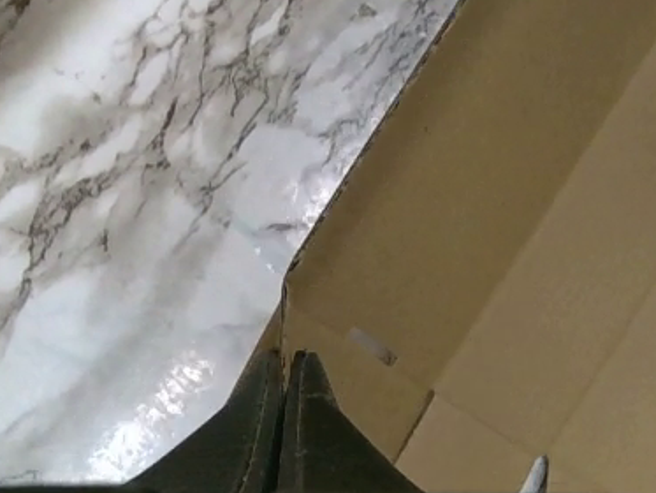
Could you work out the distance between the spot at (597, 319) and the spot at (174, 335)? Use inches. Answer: 5.9 inches
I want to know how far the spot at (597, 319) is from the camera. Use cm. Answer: 24.1 centimeters
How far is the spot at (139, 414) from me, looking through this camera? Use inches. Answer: 9.3 inches
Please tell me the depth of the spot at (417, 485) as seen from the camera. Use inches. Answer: 9.0 inches
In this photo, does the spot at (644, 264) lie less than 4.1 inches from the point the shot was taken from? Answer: No
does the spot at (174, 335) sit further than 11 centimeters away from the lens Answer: Yes
